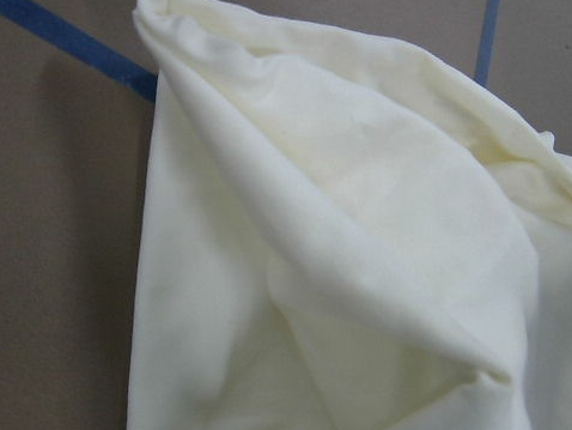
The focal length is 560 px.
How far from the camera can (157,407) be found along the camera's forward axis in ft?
0.584

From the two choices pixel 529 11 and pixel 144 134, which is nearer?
pixel 144 134

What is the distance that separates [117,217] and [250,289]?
52mm

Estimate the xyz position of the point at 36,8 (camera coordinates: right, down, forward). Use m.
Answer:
(-0.081, -0.067, 0.183)

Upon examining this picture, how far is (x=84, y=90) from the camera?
187 mm

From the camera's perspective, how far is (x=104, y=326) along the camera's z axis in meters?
0.175

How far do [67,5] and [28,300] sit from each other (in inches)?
3.91

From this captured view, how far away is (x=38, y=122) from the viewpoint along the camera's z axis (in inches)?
6.94

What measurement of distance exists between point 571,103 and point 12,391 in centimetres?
36.1

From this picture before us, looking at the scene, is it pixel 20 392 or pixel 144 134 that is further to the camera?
pixel 144 134

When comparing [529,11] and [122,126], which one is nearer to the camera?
[122,126]

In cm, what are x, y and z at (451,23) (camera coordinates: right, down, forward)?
(9.1, -10.5, 31.1)

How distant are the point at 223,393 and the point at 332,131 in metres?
0.108

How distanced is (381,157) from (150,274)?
0.107 metres

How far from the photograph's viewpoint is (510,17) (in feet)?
1.140

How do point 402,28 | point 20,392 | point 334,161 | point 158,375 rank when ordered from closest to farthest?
point 20,392 → point 158,375 → point 334,161 → point 402,28

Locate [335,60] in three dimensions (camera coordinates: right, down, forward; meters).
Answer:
(0.021, -0.065, 0.239)

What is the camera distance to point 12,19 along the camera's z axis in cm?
17.9

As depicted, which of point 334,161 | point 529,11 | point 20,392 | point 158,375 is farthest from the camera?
point 529,11

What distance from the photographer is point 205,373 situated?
0.187 m

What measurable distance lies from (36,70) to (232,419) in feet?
0.435

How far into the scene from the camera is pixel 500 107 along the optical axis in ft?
0.912

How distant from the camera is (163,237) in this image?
18.8 cm
